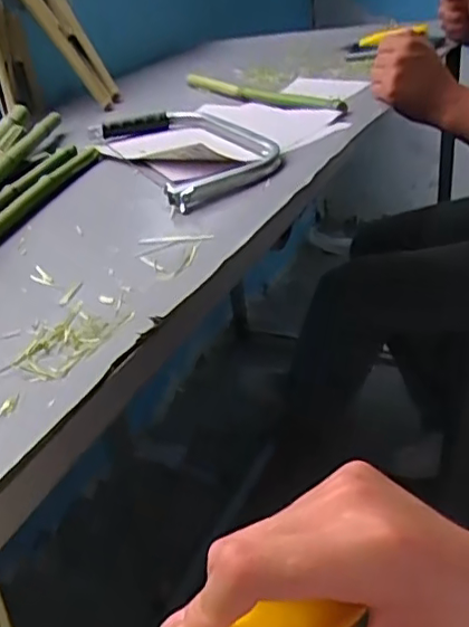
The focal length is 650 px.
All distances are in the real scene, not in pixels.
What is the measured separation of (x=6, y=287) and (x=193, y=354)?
50.47 inches

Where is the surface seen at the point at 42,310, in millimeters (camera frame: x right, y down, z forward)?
(-146, -2, 491)

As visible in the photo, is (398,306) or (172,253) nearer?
(172,253)

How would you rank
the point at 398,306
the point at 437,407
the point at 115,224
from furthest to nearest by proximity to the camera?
the point at 437,407
the point at 398,306
the point at 115,224

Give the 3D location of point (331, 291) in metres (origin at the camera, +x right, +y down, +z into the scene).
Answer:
(0.166, -0.037, 1.124)

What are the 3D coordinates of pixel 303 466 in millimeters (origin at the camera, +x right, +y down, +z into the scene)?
(161, 359, 1501)

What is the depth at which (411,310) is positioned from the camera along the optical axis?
1.048m

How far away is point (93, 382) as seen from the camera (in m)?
0.378

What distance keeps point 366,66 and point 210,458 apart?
0.812m

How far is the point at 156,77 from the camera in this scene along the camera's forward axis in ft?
4.841

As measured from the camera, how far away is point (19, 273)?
559 millimetres

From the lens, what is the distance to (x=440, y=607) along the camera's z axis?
0.680 feet

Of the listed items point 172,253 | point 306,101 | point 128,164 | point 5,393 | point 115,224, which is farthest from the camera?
point 306,101

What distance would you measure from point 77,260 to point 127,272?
0.059 m

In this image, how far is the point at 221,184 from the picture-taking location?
64.7 centimetres

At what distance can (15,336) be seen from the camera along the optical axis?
45.3 centimetres

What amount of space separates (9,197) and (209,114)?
345 mm

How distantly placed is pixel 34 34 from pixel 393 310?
75.3 cm

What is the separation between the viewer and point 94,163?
799mm

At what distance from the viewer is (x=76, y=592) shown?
1.089 metres

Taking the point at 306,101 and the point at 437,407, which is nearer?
the point at 306,101

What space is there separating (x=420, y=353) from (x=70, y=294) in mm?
862

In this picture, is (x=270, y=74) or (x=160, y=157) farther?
(x=270, y=74)
